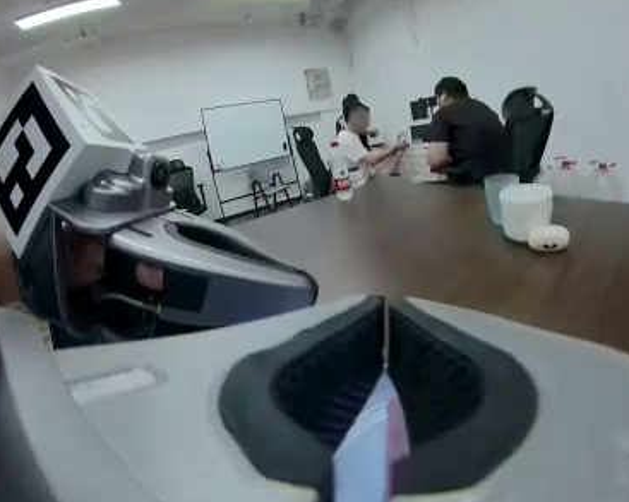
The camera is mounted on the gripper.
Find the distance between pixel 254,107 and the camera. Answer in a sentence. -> The range from the camera to pixel 254,107 is 3.74 metres.
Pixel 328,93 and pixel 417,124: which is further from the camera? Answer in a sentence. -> As for pixel 328,93 and pixel 417,124, the farther away is pixel 328,93.
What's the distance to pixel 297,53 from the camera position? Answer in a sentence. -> The z-distance from the camera to pixel 297,53 is 3.88 metres.
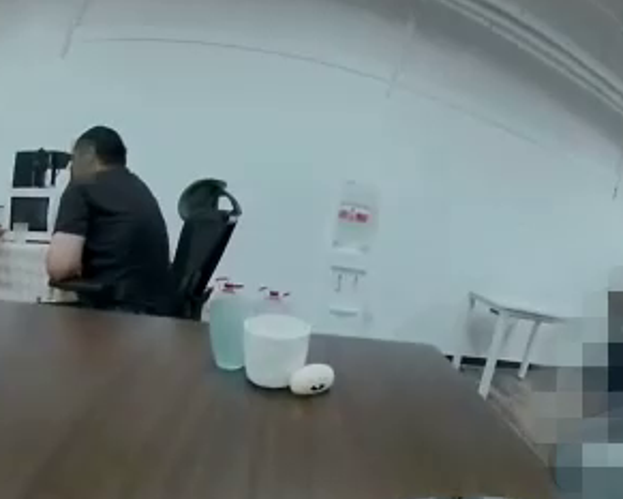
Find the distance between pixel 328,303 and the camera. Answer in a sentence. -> The range from the camera to pixel 328,303 is 2.68 metres.
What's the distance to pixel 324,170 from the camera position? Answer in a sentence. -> The z-distance from the camera to pixel 324,170 is 2.74 metres.
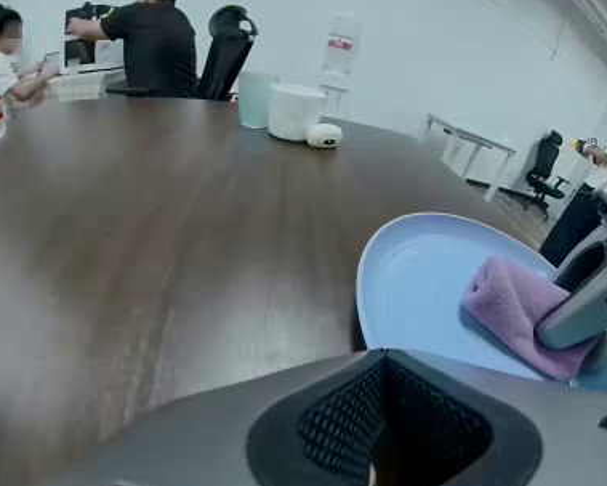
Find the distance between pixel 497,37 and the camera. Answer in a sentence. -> The range from the camera to pixel 497,37 is 1.68 metres.
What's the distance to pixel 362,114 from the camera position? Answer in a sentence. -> The z-distance from the camera to pixel 362,114 is 2.32 metres.
